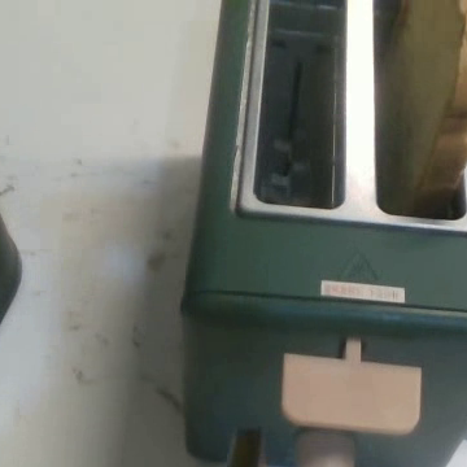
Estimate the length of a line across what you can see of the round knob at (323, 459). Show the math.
True size ~ 2.4 cm
Endpoints: (296, 459), (354, 459)
Apparent size = 354 - 296 = 58 px
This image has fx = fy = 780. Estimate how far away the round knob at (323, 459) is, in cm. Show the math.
Depth = focal length * true size / apparent size = 780 * 2.4 / 58 = 32.3 cm
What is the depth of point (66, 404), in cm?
41.4
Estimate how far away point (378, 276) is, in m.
0.286
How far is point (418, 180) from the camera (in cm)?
31.9
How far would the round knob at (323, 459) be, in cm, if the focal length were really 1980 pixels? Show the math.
Depth = focal length * true size / apparent size = 1980 * 2.4 / 58 = 81.9 cm
